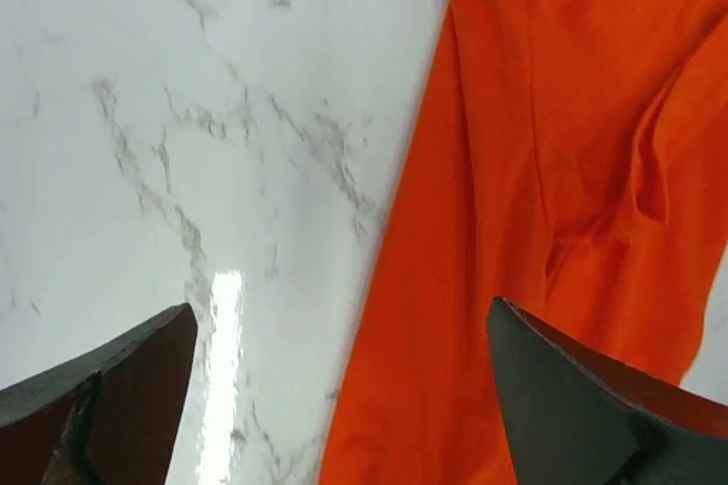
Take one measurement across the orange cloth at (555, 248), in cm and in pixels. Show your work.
Physical size ≈ 19.2 cm
Edge pixels: (391, 213), (711, 282)
Apparent size = √((711 - 391)² + (282 - 213)²) = 327 px
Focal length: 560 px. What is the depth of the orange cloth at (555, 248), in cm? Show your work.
Depth = focal length · physical size / apparent size = 560 · 19.2 / 327 = 32.9 cm
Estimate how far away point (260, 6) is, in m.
0.318
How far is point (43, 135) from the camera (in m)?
0.315
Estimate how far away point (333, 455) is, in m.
0.321
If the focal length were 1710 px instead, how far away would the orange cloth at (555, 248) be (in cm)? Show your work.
Depth = focal length · physical size / apparent size = 1710 · 19.2 / 327 = 100.4 cm
